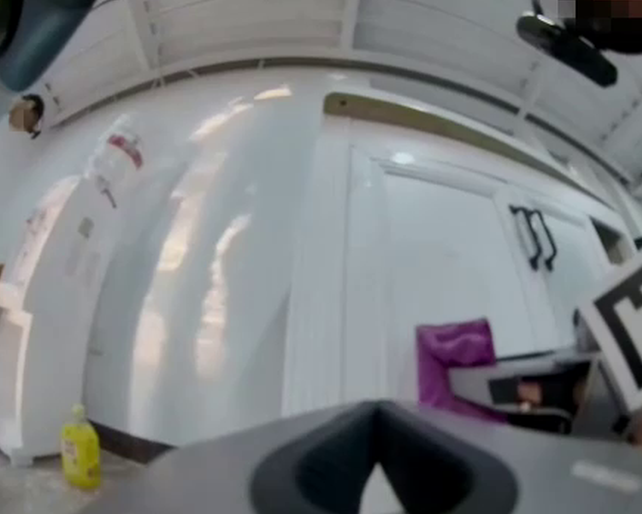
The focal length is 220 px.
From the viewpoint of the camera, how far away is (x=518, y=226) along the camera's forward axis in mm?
264

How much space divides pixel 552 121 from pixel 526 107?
43.9cm

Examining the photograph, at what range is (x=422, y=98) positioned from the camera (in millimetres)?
1753

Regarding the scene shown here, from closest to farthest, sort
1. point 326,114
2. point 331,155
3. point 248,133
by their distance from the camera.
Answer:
point 331,155, point 326,114, point 248,133

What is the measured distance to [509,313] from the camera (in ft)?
0.649

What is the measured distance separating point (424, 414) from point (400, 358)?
11.2 cm

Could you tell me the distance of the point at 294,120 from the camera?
124.8 centimetres

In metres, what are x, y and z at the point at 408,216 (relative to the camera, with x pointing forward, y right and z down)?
(0.264, 0.107, -0.053)

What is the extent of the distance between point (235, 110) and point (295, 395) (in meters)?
1.697

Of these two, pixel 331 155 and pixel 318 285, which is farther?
pixel 331 155

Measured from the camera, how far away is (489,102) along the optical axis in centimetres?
162.5

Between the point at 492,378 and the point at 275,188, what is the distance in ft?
3.033

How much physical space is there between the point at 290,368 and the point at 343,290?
8.6cm

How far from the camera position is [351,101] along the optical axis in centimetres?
35.1

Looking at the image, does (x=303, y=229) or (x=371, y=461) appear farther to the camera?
(x=303, y=229)

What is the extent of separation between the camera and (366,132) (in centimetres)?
35.0

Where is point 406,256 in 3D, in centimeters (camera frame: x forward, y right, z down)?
(23.6, 9.4, -0.2)

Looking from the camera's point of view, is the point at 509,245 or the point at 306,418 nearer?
the point at 306,418

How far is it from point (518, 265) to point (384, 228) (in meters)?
0.200

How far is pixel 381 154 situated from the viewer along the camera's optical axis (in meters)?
0.320

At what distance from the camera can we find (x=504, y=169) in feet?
1.105

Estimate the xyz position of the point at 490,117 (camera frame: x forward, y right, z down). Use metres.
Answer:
(1.696, 1.601, -1.511)

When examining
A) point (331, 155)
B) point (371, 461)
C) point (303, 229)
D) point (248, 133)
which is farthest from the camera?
point (248, 133)
